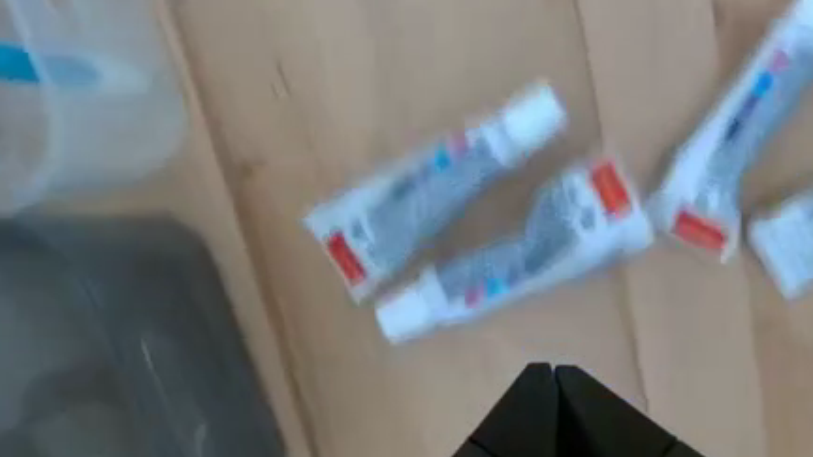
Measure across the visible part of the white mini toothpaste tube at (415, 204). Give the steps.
Actual span ≈ 9.9 cm
Opposite edges: (332, 258), (564, 108)
Span in pixels = √((564 − 332)² + (258 − 108)²) = 276 px
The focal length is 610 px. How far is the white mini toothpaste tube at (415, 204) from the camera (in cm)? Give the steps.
Depth = focal length × actual span ÷ span in pixels = 610 × 9.9 ÷ 276 = 21.9 cm
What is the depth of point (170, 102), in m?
0.214
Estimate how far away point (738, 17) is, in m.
0.214
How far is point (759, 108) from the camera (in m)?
0.202
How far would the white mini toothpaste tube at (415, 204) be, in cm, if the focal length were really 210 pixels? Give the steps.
Depth = focal length × actual span ÷ span in pixels = 210 × 9.9 ÷ 276 = 7.5 cm
